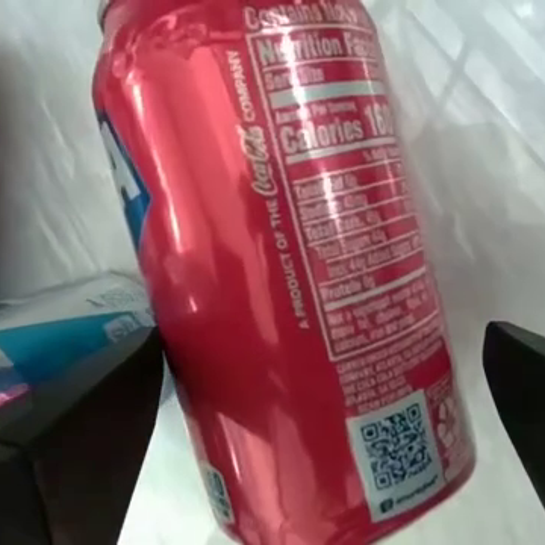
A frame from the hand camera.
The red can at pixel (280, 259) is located 3.2 centimeters from the end effector's fingertips.
